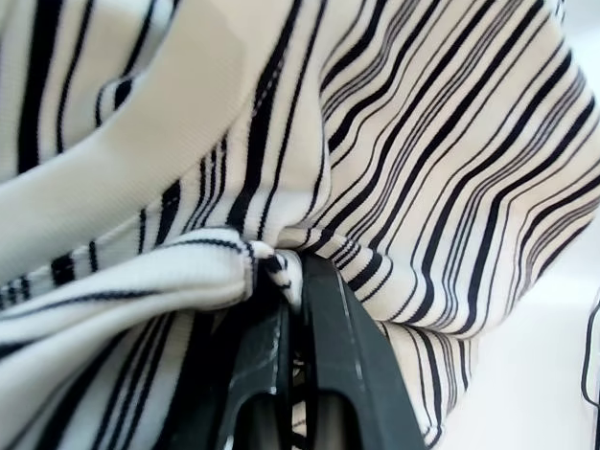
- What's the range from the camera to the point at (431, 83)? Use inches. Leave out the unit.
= 3.8
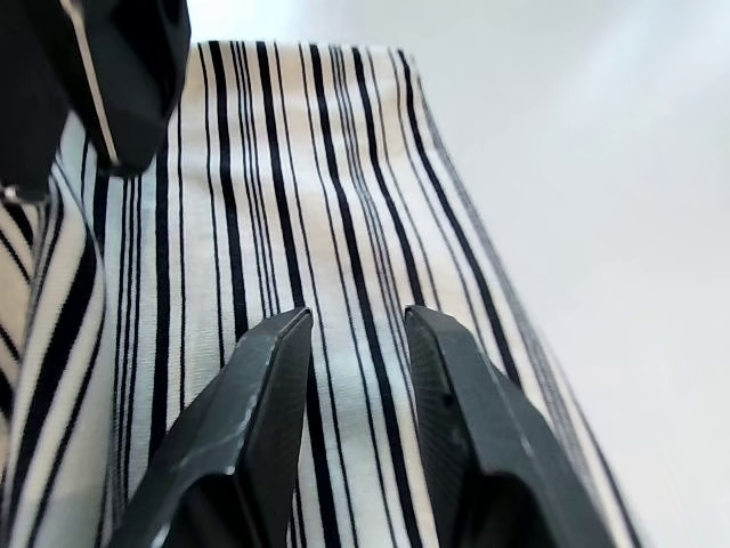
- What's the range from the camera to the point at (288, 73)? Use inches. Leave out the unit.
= 6.7
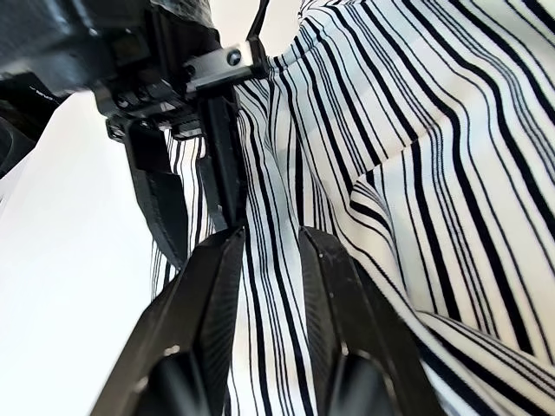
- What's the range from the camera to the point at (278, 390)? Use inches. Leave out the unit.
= 5.0
